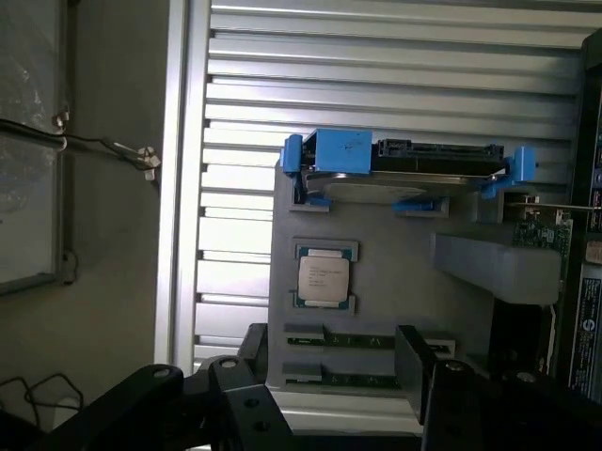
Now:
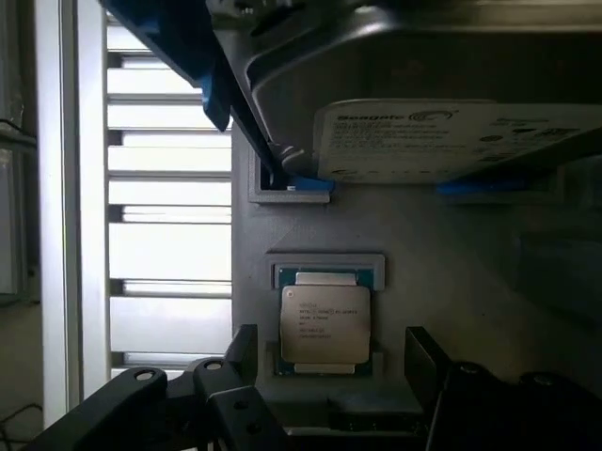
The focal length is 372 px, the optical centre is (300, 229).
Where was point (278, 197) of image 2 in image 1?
[301, 208]
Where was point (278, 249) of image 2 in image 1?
[299, 236]
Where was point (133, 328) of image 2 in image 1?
[210, 279]
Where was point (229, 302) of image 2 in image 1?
[268, 266]
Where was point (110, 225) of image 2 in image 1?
[200, 218]
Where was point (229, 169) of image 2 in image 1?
[272, 189]
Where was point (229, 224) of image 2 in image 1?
[271, 221]
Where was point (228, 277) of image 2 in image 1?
[268, 252]
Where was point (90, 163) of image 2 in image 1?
[190, 181]
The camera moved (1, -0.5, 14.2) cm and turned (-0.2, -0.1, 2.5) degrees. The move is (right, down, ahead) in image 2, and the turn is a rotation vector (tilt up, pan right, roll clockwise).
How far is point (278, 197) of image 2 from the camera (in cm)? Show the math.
Match in image 1: (301, 208)
Lens distortion: small
Without the rotation = (301, 208) rotated by (0.2, 0.1, -2.5) degrees = (301, 207)
Parallax in x = 301 − 278 = 23 px
Pixels from centre = 301 − 300 = 1 px
Depth = (focal length × move right − pixels from centre × move ahead) ÷ parallax = (372 × 1 − 1 × 14.2) ÷ 23 = (372 − 14.2) ÷ 23 = 357.8 ÷ 23 = 15.6 cm
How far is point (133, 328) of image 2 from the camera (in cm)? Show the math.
Match in image 1: (210, 279)
Lens distortion: small
Without the rotation = (210, 279) rotated by (0.2, 0.1, -2.5) degrees = (213, 282)
Parallax in x = 213 − 133 = 80 px
Pixels from centre = 213 − 300 = -87 px
Depth = (focal length × move right − pixels from centre × move ahead) ÷ parallax = (372 × 1 − (-87) × 14.2) ÷ 80 = (372 − (-1235.4)) ÷ 80 = 1607.4 ÷ 80 = 20.1 cm
